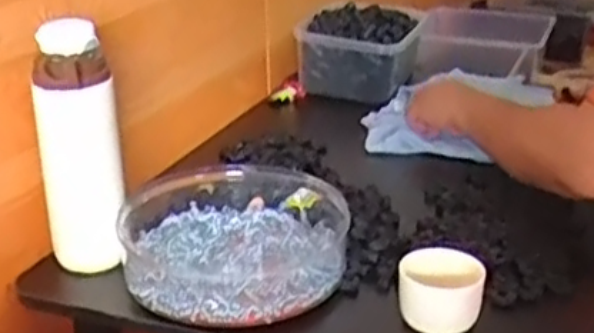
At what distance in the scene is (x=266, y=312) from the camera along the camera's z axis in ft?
2.30

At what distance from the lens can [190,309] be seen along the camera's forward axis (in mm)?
698

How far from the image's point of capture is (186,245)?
0.78m

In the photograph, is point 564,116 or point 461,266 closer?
point 461,266

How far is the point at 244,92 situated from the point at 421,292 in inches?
23.24

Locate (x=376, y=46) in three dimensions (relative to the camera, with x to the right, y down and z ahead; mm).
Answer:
(110, -166, 1200)

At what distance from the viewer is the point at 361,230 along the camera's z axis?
83.5cm

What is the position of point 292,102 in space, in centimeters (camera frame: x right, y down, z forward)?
(-0.7, -9.3, 125.3)

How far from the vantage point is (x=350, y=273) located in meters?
0.78

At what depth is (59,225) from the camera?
0.78 m

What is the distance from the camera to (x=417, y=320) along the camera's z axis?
2.306 feet

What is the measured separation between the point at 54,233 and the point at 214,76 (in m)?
0.42

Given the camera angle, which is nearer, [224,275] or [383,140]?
[224,275]

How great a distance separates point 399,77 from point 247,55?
0.23 meters

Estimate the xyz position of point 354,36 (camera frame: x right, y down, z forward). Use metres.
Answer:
(0.083, -0.185, 1.234)

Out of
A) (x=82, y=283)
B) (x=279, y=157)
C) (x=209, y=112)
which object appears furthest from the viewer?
(x=209, y=112)

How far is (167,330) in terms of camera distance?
0.72 metres

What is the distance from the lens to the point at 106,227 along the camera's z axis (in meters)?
0.76

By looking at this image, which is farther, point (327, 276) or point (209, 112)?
point (209, 112)

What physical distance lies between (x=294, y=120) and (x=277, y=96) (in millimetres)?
49

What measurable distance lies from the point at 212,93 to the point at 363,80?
0.690 feet

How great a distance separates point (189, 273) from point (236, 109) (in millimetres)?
501

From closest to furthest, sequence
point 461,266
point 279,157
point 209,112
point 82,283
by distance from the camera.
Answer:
point 461,266 < point 82,283 < point 279,157 < point 209,112
